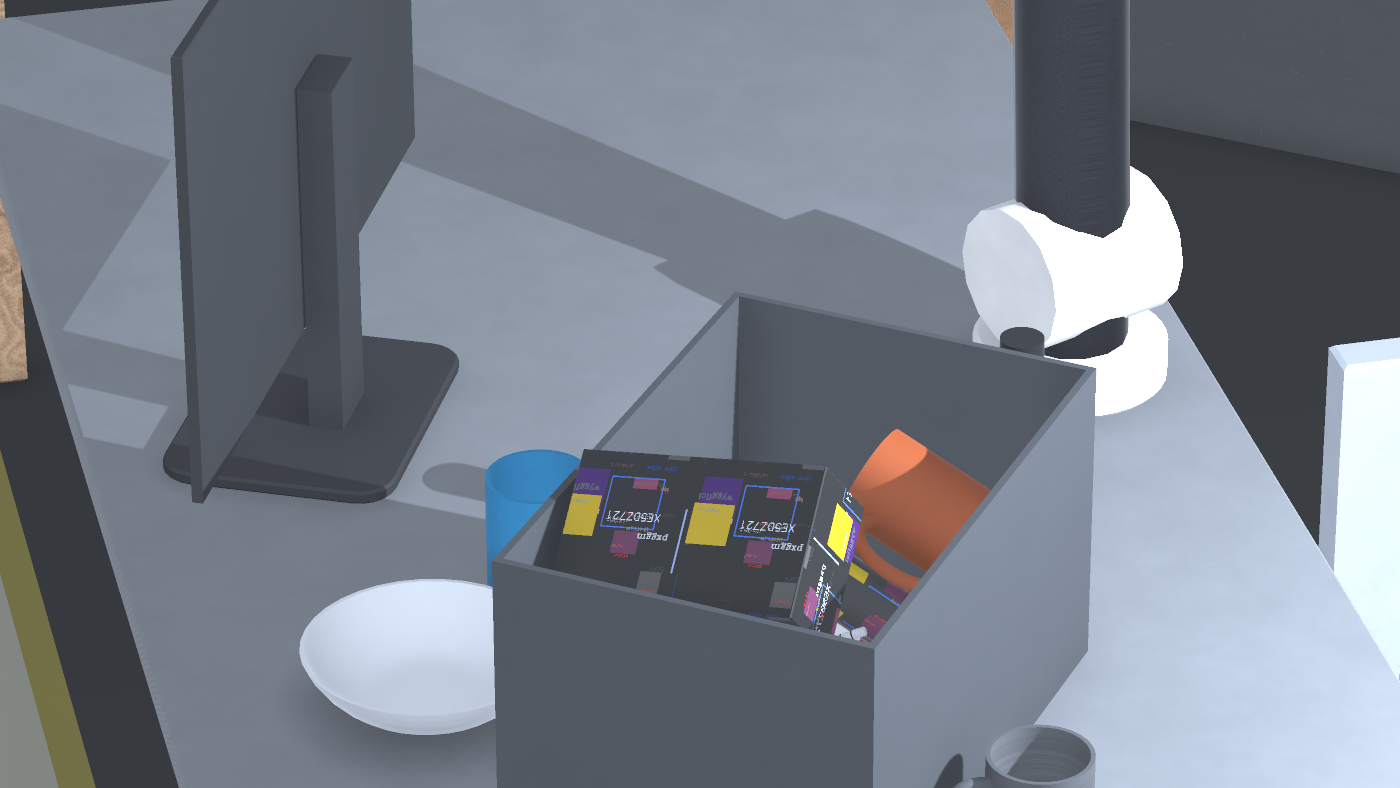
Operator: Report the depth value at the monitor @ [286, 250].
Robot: approximately 4.60 meters
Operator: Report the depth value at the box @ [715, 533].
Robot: approximately 4.15 meters
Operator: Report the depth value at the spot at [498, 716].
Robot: approximately 4.20 meters
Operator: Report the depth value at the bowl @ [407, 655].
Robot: approximately 4.45 meters
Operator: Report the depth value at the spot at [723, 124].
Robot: approximately 5.13 meters
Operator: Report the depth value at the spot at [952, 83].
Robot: approximately 5.19 meters
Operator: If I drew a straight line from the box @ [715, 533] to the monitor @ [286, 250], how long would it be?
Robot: approximately 0.57 meters
